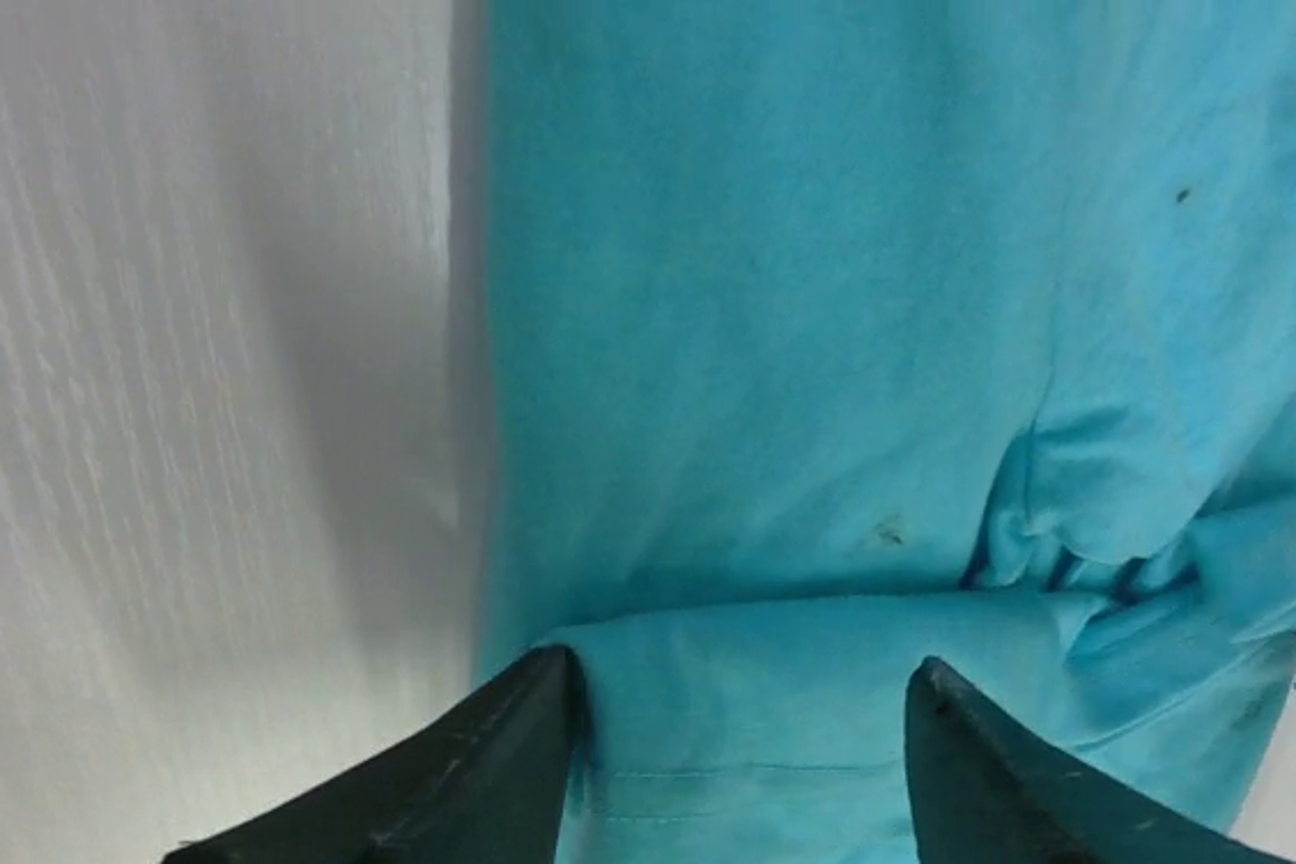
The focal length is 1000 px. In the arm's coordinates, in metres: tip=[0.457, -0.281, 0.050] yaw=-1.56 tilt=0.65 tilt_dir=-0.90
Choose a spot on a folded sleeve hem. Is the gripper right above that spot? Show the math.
Folded sleeve hem: at (752, 761)
Going straight down, the gripper lands at: (702, 654)
Gap right in the image ≈ 0.006 m
Gap up in the image ≈ -0.020 m
Image right, in the arm's axes = (cos(yaw), sin(yaw)) = (cos(-1.56), sin(-1.56)) = (0.011, -1.000)
Image up, in the arm's axes = (-sin(yaw), cos(yaw)) = (1.000, 0.011)
Move = gap right × image right + gap up × image up = 0.006 × (0.011, -1.000) + (-0.020) × (1.000, 0.011) = (-0.020, -0.006) m
Target = tip + move = (0.457, -0.281) + (-0.020, -0.006) = (0.437, -0.287) m
Distance to move = √((-0.020)² + (-0.006)²) = 0.021 m
Lined up (within 0.02 m)? 0.021 ≥ 0.02, so no
